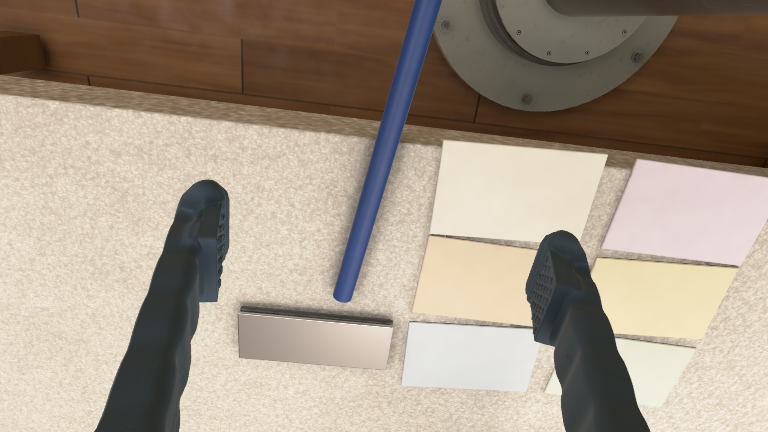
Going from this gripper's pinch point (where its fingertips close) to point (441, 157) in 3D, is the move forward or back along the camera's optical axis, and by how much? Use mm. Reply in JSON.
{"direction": "forward", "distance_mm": 126}

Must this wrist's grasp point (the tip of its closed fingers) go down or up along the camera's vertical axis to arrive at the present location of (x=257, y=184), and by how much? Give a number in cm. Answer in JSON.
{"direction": "up", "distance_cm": 3.3}

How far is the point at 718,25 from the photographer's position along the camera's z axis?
93.3 cm

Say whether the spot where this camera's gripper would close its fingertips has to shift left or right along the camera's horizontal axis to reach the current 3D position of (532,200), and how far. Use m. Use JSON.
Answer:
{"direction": "right", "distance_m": 0.111}

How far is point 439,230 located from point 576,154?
11.3 cm

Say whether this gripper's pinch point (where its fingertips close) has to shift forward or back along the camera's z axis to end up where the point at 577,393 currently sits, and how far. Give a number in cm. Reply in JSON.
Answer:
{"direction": "back", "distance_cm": 6.7}

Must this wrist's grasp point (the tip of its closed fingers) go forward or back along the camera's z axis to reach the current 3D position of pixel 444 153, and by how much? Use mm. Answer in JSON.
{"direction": "forward", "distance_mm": 125}

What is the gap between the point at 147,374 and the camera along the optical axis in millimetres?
84

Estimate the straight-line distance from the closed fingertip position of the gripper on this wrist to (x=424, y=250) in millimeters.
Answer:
165

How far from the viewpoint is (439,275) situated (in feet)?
1.131

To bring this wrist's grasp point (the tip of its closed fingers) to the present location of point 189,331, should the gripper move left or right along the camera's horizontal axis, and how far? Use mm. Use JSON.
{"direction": "left", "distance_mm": 50}

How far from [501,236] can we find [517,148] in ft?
0.232

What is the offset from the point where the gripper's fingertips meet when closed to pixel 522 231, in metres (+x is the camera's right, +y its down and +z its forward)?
(0.107, 0.002, 0.152)

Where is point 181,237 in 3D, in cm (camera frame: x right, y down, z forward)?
(-6.3, 0.7, 13.2)

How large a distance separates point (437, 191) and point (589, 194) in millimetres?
114

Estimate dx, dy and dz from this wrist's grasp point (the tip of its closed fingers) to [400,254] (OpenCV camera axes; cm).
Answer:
(1.3, 2.1, 16.2)

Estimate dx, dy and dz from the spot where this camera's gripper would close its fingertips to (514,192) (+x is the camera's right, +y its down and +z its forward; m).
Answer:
(0.097, -0.027, 0.138)

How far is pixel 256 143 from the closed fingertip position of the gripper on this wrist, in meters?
0.164

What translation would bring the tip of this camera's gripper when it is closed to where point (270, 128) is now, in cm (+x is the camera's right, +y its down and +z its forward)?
(-7.9, -7.1, 11.8)

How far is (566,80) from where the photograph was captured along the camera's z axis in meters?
0.934
